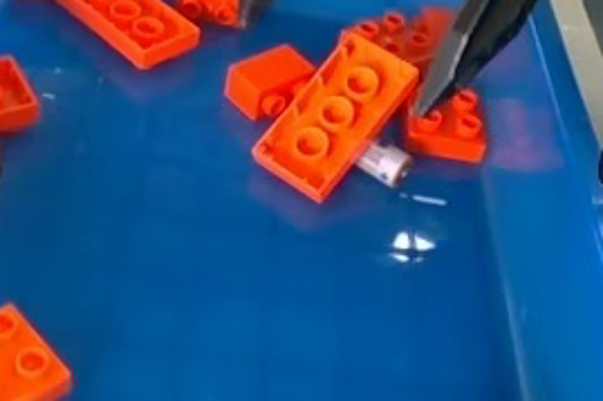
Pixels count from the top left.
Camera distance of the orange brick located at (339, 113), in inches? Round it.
approx. 12 in
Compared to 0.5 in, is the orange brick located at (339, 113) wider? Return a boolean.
true
